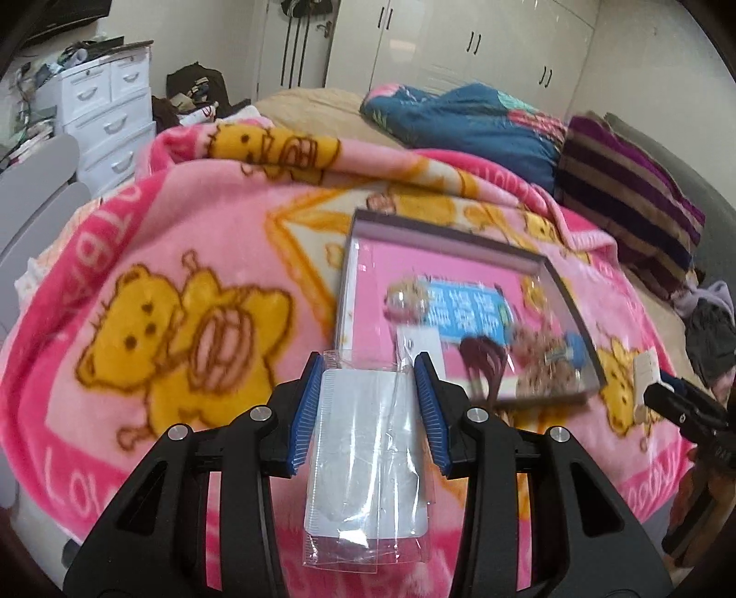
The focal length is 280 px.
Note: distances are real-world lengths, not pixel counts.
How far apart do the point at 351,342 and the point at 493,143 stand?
58.1 cm

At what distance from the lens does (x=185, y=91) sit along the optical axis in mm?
1221

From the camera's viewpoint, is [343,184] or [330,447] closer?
[330,447]

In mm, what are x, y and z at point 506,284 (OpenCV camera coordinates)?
(191, -12, 358)

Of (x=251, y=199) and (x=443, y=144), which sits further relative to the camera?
(x=443, y=144)

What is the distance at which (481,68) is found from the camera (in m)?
1.787

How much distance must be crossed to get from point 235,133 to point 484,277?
1.377 feet

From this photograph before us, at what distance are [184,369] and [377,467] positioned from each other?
0.187 m

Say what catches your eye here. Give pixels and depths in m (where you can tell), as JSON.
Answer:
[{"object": "striped purple blanket", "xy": [630, 202]}, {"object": "blue card", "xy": [467, 313], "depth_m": 0.299}, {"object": "blue quilt", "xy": [474, 115], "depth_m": 0.578}, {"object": "shallow grey box", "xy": [452, 239], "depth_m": 0.363}, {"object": "pink bear-print blanket", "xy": [184, 257], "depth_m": 0.268}, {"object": "white card", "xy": [365, 464], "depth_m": 0.085}]

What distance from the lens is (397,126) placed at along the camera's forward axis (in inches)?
27.84

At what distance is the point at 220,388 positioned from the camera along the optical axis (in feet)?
0.620

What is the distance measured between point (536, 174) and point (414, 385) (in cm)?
66.3

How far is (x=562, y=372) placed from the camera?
0.777 ft

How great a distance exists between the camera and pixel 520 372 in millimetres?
256

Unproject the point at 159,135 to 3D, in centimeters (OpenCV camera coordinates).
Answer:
(-32.0, -24.3, 29.6)

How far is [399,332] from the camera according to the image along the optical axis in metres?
0.252

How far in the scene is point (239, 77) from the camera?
6.953ft

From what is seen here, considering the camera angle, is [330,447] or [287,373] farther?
[287,373]
